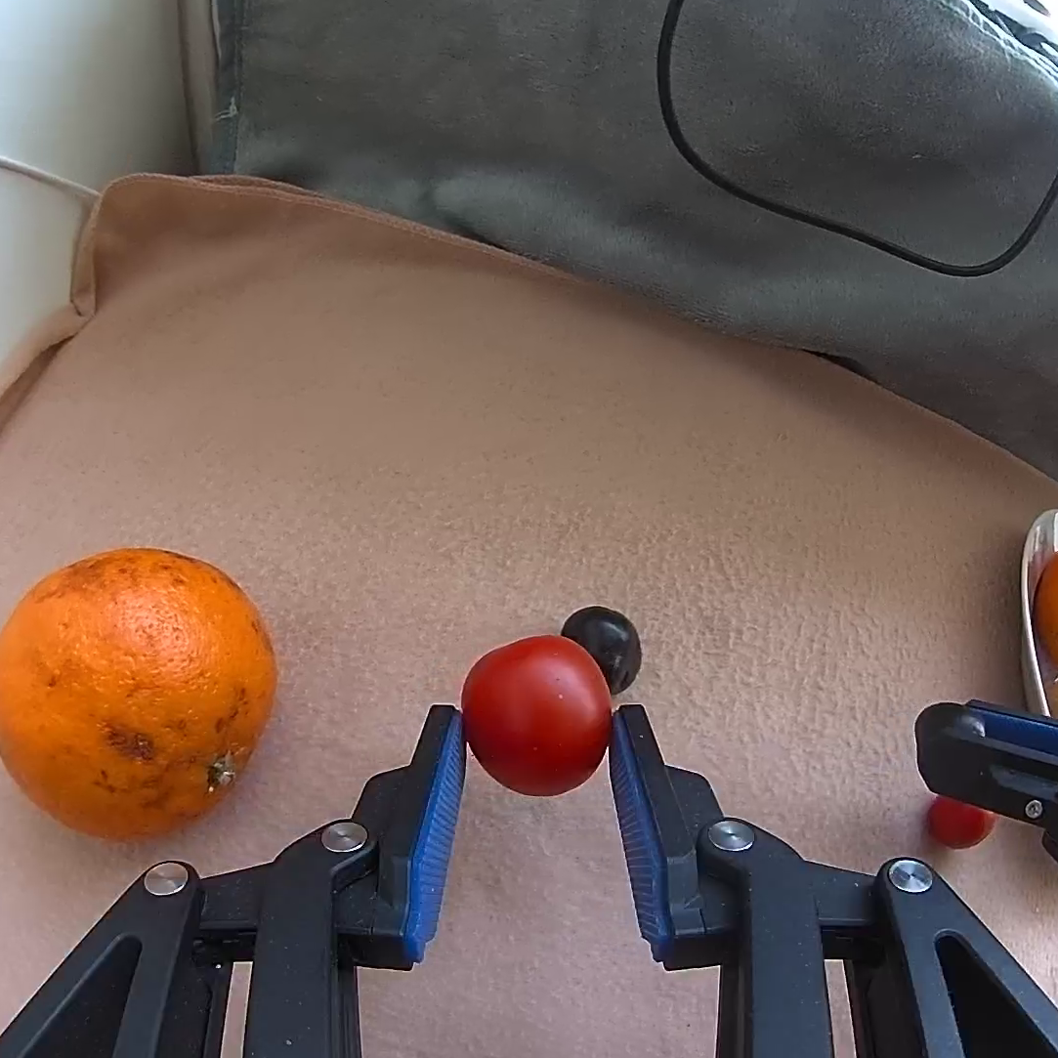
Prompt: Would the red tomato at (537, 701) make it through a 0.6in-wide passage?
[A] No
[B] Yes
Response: A

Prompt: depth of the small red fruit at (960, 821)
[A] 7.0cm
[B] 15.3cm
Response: B

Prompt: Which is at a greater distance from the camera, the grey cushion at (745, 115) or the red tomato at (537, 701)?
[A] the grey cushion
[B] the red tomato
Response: A

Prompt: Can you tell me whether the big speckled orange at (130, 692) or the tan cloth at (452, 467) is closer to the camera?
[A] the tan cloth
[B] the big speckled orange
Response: B

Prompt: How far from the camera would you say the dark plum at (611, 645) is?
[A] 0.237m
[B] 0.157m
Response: B

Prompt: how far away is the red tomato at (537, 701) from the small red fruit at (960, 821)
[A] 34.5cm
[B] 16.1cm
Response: B

